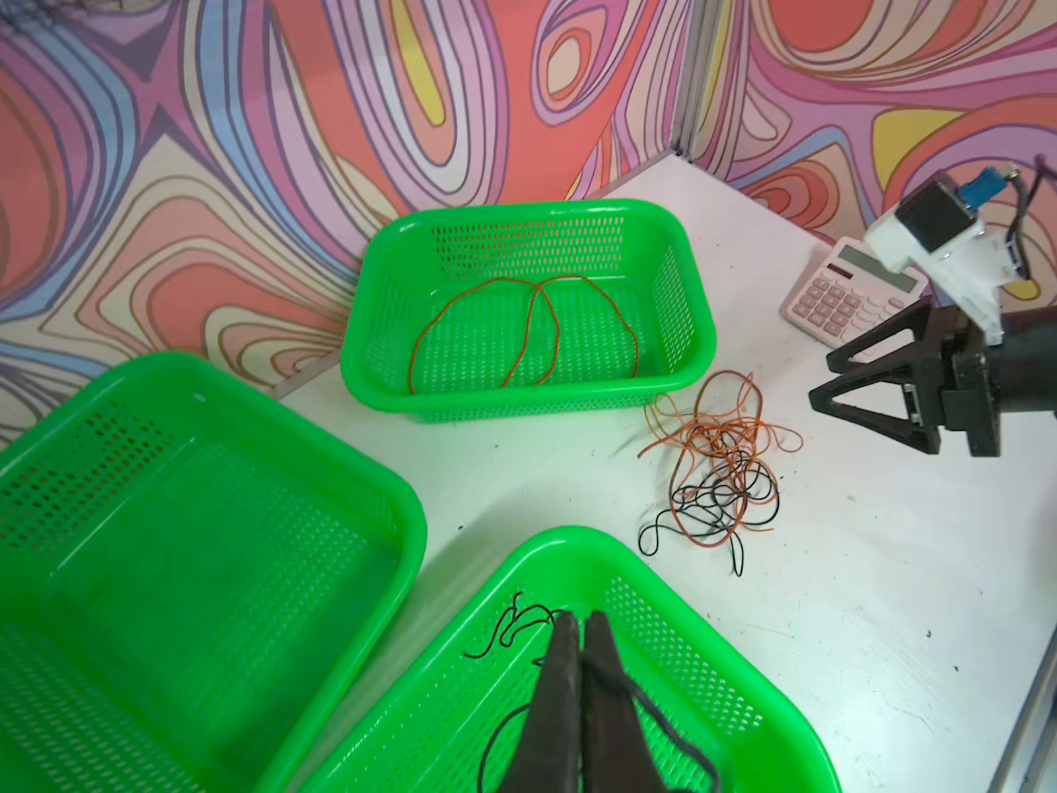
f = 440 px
Input: Width across the green basket located at (619, 243), please. [centimeters]
Output: 37.3 cm
Input: how far the green perforated plastic tray located at (417, 745) from the calculator located at (848, 293)
[centimeters]
Output: 64.8 cm
Input: What's the depth of the green perforated plastic tray located at (417, 745) in this frame? [centimeters]
Output: 32.3 cm
